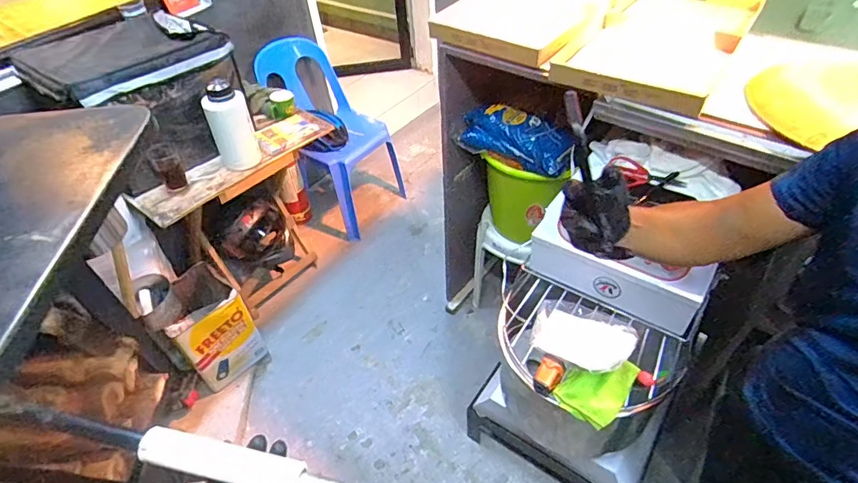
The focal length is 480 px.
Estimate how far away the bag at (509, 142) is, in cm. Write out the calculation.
Opposite edges: (462, 120), (571, 154)
Physical size ≈ 31.5 cm
Apparent size = √((571 − 462)² + (154 − 120)²) = 114 px
Distance from the camera = focal length × physical size ÷ apparent size = 480 × 31.5 ÷ 114 = 132.6 cm
